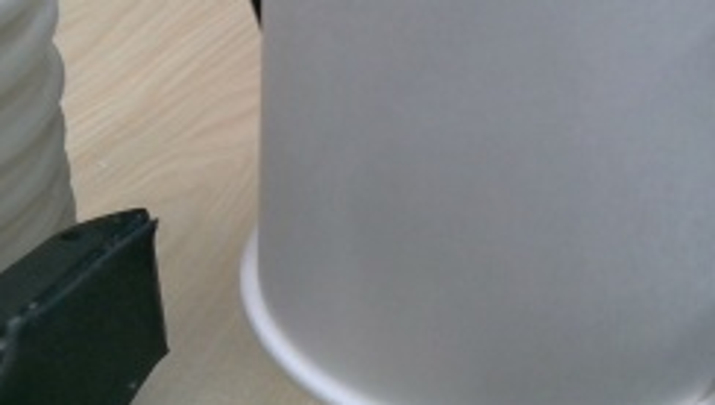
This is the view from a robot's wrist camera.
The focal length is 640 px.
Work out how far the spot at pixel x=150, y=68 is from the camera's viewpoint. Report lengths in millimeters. 352 mm
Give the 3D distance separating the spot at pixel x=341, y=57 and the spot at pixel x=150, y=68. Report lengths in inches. 11.8 in
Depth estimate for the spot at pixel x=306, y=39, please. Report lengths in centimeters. 8.1 cm
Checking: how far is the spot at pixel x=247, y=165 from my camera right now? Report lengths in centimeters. 30.5 cm
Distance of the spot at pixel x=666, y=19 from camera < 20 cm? yes
